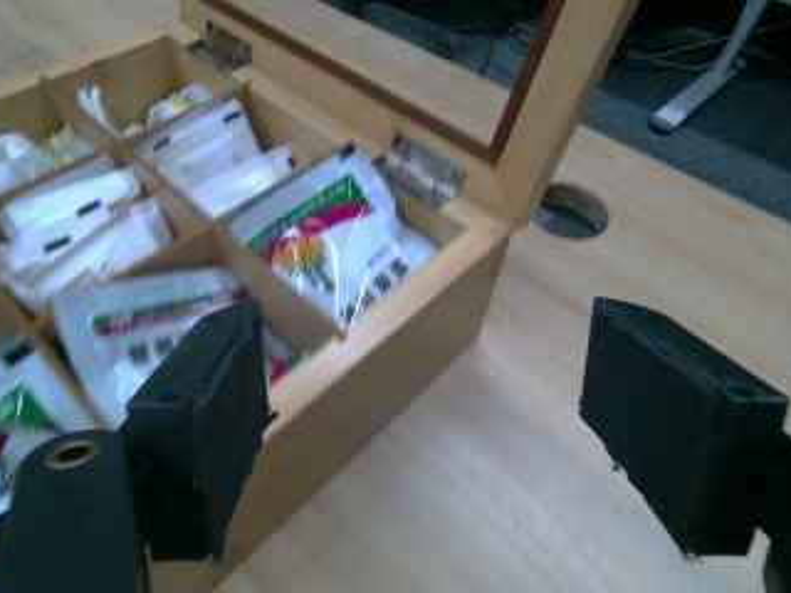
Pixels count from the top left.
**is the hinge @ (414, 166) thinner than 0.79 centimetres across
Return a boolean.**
False

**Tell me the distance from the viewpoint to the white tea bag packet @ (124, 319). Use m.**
It's roughly 0.175 metres from the lens.

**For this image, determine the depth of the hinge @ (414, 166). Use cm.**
It's 22.5 centimetres away.

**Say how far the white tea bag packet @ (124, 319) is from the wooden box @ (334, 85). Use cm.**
It comes to 13.7 centimetres.

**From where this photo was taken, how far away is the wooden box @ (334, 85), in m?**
0.241 metres or so.

